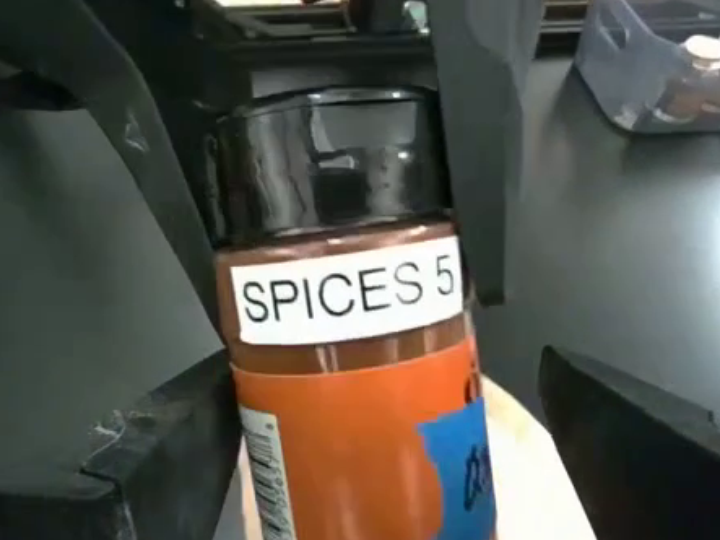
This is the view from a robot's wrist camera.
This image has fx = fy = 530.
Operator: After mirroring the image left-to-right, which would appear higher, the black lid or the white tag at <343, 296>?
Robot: the black lid
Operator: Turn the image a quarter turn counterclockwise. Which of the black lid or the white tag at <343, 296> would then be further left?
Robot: the black lid
